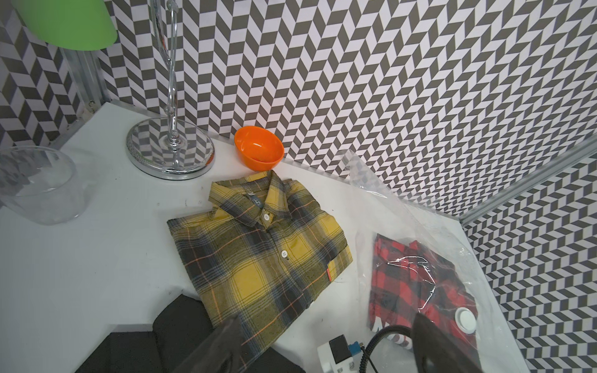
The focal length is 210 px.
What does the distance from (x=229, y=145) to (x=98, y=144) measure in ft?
0.772

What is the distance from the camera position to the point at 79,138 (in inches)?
14.73

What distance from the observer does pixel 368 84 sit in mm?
444

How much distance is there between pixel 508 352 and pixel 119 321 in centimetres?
81.9

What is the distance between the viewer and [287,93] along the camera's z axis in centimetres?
45.6

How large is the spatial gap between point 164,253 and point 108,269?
0.067m

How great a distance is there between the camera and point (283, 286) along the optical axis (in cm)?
36.4

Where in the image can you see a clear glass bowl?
[36, 183]

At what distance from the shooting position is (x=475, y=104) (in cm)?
49.0

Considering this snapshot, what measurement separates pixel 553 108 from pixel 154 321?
2.974 ft

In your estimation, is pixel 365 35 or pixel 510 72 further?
pixel 510 72

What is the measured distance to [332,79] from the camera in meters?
0.437

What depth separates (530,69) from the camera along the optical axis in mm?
432

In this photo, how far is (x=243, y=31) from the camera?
367 mm

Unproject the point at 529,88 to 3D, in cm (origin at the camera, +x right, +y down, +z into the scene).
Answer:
(49.5, -22.0, 46.4)

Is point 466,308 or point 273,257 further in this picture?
point 466,308

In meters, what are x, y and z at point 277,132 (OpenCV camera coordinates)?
(-0.074, -0.142, 0.527)

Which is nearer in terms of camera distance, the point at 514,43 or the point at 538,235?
the point at 514,43
